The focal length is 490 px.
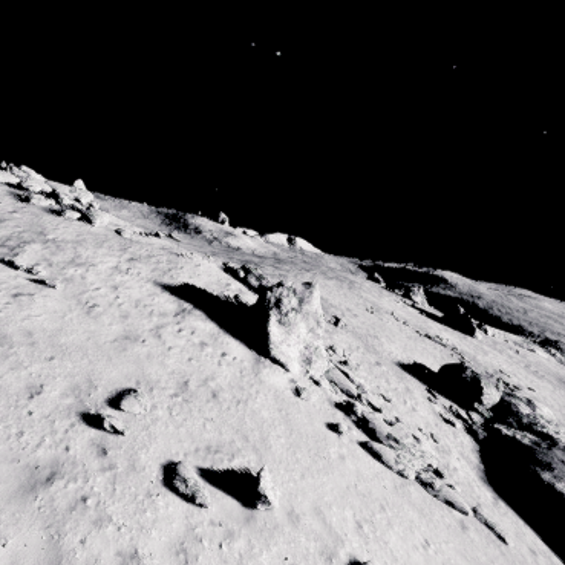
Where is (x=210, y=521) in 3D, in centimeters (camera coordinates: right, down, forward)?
(-137, 434, 912)

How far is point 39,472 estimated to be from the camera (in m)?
7.96

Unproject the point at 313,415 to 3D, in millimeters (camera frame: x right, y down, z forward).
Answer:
(825, 4130, 15897)

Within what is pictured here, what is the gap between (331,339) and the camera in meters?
25.7

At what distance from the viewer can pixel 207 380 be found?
46.3ft

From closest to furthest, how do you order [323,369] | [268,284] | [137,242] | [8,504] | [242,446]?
[8,504], [242,446], [323,369], [137,242], [268,284]

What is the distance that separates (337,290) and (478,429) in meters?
24.9

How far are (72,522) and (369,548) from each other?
655 cm

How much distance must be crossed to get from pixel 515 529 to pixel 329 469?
741cm

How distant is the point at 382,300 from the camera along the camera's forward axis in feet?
183

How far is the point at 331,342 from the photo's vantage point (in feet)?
82.5

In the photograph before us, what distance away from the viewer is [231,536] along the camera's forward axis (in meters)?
9.09

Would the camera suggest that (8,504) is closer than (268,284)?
Yes

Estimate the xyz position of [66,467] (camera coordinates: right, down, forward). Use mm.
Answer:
(-3823, 3261, 8369)

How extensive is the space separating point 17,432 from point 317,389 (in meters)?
11.4

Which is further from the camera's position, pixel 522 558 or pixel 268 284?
pixel 268 284

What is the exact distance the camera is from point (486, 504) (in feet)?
57.7

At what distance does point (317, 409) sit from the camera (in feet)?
54.3

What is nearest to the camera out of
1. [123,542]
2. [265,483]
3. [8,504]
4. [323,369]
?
[8,504]

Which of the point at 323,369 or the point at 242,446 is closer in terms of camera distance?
the point at 242,446

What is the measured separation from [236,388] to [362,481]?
13.5ft

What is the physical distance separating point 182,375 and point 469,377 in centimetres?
1992

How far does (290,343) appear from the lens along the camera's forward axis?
61.4ft
